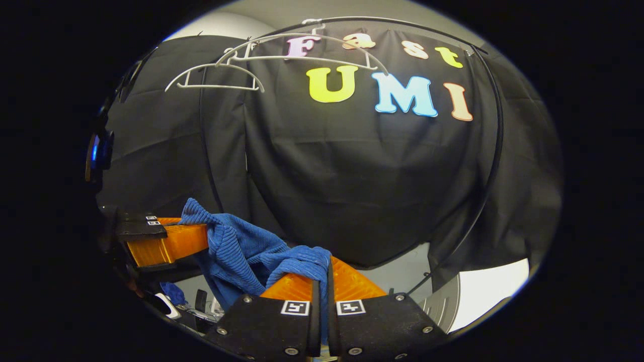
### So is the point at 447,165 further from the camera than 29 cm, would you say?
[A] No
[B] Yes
[B]

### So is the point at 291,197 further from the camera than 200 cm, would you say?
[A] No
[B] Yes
[A]

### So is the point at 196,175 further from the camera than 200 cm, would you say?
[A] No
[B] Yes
[A]

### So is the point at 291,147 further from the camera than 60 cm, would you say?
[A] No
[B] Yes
[B]

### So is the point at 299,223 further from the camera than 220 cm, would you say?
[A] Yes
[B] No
[B]

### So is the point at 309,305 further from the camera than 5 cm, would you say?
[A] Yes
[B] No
[A]

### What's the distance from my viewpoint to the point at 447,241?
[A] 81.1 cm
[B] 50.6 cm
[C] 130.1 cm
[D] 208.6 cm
[A]

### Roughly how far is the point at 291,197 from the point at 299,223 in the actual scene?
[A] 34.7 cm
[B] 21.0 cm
[B]

